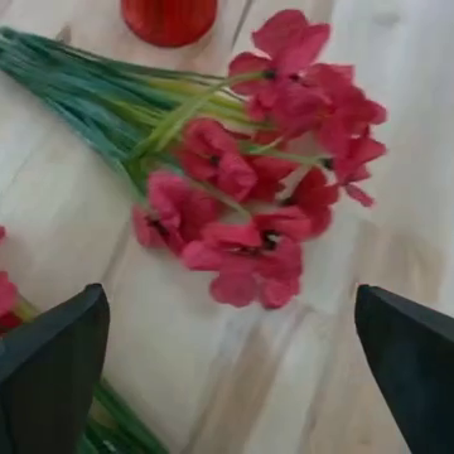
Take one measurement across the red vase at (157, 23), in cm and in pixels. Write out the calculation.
True size ≈ 4.4 cm
Endpoints: (126, 23), (212, 23)
Size in pixels = 212 - 126 = 86 px
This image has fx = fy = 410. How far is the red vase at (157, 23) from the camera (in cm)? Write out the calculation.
Distance = focal length × true size / size in pixels = 410 × 4.4 / 86 = 21.0 cm
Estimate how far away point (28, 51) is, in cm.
19.8
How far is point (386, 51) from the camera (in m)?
0.222
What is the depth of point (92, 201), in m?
0.187
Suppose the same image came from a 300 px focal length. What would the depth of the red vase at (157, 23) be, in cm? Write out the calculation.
Distance = focal length × true size / size in pixels = 300 × 4.4 / 86 = 15.3 cm
